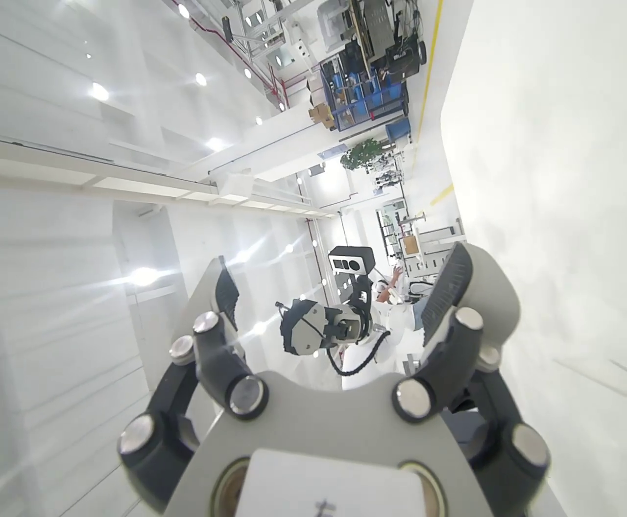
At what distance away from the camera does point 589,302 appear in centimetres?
15.2

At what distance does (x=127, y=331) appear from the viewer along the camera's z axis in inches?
143.70

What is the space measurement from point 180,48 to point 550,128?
22.838ft

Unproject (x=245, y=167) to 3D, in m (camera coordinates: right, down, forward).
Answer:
(-2.140, -1.826, 5.318)

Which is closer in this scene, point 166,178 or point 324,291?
point 166,178

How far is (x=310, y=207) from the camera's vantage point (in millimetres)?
7016

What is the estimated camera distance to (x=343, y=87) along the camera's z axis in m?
4.224

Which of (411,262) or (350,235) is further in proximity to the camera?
(350,235)

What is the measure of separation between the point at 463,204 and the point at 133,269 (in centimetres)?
517.2

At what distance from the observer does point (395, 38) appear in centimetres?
343.6

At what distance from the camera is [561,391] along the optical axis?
20.9cm

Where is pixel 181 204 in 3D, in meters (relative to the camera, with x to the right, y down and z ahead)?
(-3.153, -0.771, 4.550)

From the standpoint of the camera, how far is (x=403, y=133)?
5.068 meters

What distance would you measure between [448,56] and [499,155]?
268.6 cm

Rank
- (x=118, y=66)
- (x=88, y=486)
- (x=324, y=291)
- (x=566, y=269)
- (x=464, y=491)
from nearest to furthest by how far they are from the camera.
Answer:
1. (x=464, y=491)
2. (x=566, y=269)
3. (x=88, y=486)
4. (x=118, y=66)
5. (x=324, y=291)

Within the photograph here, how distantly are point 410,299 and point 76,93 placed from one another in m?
5.862

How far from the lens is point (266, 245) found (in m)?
5.942

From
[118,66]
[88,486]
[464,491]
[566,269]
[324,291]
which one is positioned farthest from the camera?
[324,291]

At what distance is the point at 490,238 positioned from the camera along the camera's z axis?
11.94 inches

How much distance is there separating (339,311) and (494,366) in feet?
0.797

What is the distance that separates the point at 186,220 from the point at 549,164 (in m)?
5.461

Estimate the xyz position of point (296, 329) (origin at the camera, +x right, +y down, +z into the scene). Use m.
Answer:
(-0.040, 0.099, 0.245)
